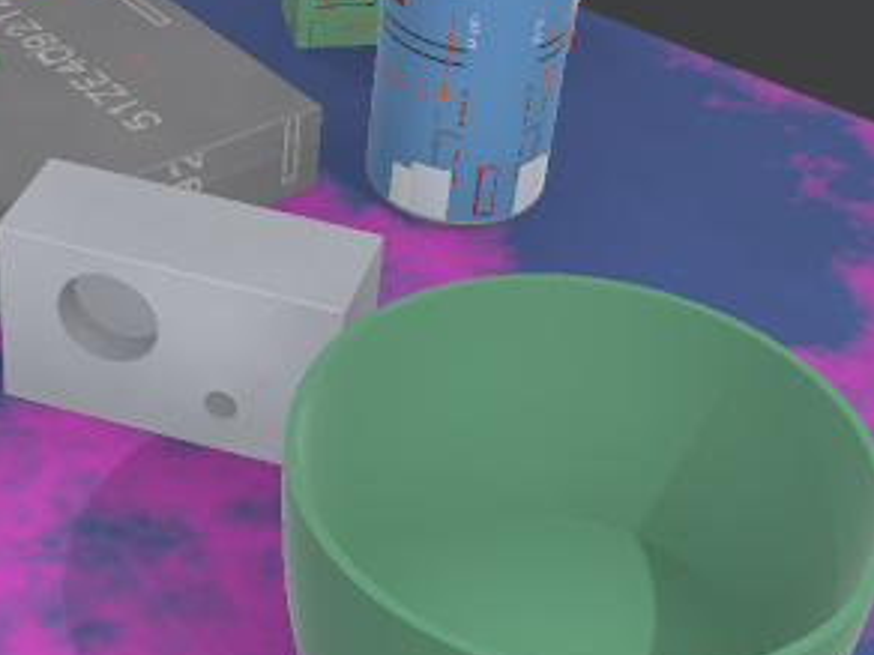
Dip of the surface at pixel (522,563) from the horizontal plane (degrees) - 0°
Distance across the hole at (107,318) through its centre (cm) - 2.6 centimeters
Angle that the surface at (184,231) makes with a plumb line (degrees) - 90°
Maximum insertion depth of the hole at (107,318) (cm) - 1.0 centimeters
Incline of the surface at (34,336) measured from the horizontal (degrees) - 90°
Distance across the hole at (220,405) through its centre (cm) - 0.8 centimeters
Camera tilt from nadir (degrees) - 52°
